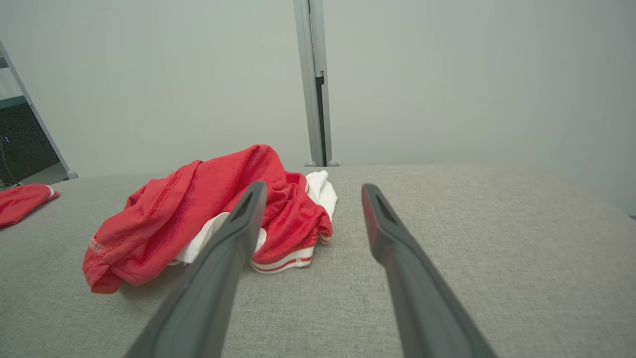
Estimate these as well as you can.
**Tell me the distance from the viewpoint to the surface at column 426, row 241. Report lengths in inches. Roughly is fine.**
10

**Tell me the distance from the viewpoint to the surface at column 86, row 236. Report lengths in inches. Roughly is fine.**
12

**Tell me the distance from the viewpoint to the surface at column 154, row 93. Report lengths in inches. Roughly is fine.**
28

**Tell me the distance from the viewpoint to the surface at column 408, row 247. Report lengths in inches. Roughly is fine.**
3

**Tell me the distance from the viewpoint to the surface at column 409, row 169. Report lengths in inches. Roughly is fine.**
16

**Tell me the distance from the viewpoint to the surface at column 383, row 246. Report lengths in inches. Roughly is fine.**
3

